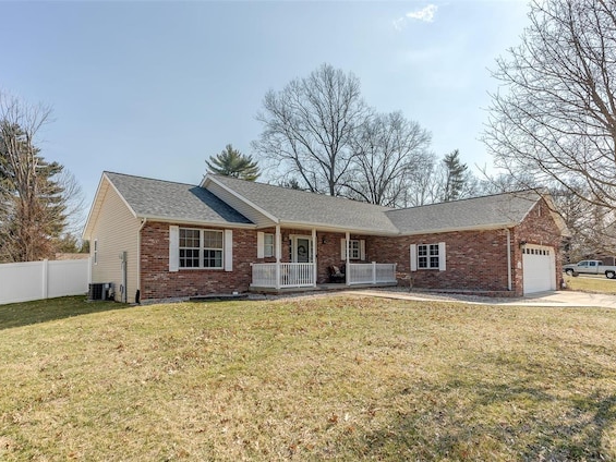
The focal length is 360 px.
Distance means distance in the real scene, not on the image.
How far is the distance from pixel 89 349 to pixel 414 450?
5720mm

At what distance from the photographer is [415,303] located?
1142 centimetres

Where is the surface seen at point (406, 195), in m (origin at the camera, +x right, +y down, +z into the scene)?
(9.99, -3.62, 37.02)

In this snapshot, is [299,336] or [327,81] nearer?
[299,336]

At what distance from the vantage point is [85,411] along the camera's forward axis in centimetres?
393

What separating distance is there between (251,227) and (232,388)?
9912mm

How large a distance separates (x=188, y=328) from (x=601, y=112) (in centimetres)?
802

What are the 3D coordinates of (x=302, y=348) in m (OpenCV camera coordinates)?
(-0.10, 2.03, 6.25)

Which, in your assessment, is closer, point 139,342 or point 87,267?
point 139,342

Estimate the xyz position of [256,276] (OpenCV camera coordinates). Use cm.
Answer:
(-199, 175, 1392)

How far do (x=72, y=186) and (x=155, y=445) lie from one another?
29.5 metres

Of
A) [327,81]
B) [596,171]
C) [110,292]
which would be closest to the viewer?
[596,171]

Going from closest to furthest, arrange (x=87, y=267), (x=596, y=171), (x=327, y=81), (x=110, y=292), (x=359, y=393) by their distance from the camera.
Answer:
(x=359, y=393) < (x=596, y=171) < (x=110, y=292) < (x=87, y=267) < (x=327, y=81)

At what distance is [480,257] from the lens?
1531 centimetres

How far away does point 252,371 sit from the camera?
5141 mm

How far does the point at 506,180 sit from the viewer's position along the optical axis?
6183mm

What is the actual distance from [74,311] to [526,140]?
40.4 feet

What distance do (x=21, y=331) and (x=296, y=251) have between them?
1000cm

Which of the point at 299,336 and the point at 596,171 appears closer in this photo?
the point at 596,171

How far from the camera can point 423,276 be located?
1699cm

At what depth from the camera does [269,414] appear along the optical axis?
12.7 feet

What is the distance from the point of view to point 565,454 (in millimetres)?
3270

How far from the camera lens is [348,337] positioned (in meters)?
7.01
